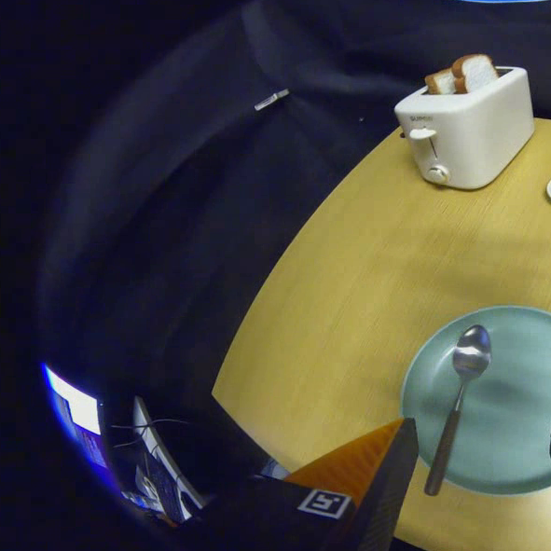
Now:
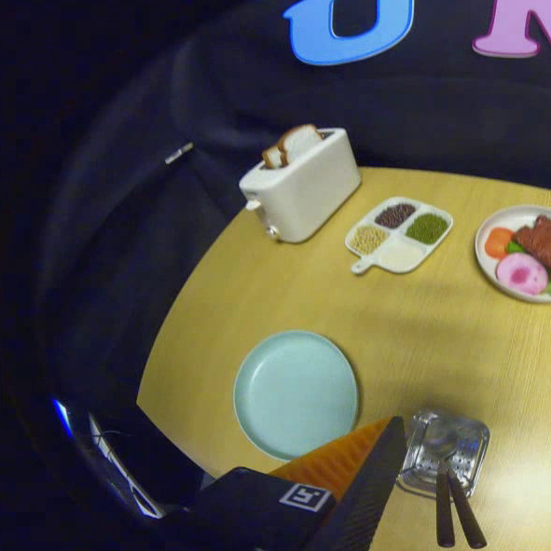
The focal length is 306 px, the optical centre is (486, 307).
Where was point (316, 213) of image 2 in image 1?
[499, 155]
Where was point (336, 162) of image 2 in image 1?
[517, 101]
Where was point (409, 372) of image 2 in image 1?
out of view
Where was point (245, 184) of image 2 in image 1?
[408, 108]
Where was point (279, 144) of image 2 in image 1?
[454, 69]
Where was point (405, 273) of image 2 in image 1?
out of view
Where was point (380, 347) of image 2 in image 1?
out of view
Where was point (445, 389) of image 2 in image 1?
out of view
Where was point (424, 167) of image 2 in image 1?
out of view
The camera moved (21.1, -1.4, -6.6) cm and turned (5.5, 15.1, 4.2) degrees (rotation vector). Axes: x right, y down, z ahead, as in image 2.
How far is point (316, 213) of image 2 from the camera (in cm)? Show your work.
In image 1: (499, 155)
Lens distortion: too large to triangulate
Estimated depth ~ 48.2 cm
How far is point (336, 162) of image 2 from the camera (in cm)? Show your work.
In image 1: (517, 101)
Lens distortion: too large to triangulate
Estimated depth ~ 46.8 cm
